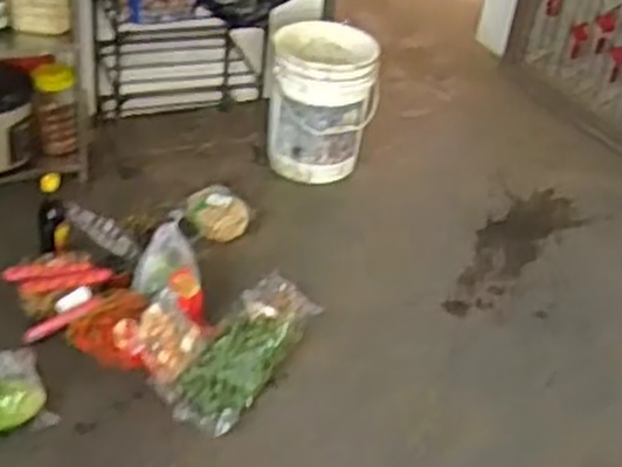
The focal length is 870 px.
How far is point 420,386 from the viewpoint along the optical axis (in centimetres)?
188.8

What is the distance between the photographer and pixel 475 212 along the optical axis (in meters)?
2.44

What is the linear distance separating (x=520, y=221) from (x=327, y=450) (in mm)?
1049

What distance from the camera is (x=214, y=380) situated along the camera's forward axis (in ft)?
5.72

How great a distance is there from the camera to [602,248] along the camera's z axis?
2386 mm

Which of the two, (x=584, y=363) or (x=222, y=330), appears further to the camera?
(x=584, y=363)

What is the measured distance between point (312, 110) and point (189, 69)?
412 mm

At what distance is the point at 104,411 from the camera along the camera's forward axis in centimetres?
174.7

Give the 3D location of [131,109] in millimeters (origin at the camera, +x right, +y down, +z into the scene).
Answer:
(-501, -346, 2418)

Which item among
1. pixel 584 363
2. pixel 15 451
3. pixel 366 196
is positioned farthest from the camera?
pixel 366 196

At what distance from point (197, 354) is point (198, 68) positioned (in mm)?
1031

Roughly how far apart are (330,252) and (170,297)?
480 mm

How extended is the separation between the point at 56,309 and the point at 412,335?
0.80 metres

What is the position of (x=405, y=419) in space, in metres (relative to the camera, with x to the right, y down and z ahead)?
(0.194, 0.383, 1.799)

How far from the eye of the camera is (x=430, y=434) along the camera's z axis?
1.78 m

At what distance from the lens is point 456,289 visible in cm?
219.1

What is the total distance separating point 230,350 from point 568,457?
728 mm

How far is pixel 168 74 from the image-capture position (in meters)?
2.52

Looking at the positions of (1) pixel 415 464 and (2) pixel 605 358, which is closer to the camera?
(1) pixel 415 464

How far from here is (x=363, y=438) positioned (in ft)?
5.70

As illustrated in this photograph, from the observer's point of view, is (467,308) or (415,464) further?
(467,308)

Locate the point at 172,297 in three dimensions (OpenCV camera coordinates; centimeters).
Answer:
(-30.1, 13.9, 188.3)

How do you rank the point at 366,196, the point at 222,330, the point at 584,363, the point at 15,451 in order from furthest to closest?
the point at 366,196 > the point at 584,363 > the point at 222,330 > the point at 15,451
